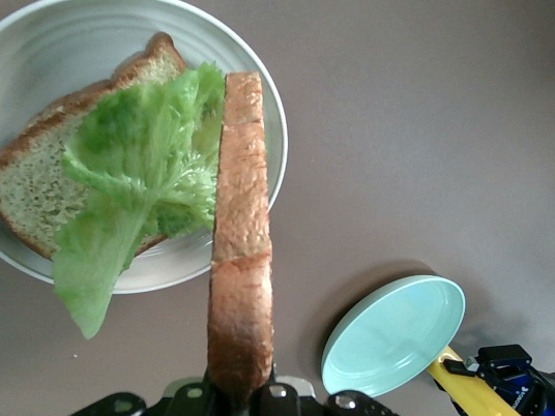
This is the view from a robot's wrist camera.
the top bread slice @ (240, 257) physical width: 0.7 in
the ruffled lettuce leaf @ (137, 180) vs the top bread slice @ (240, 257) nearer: the top bread slice
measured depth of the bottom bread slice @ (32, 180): 8.8 in
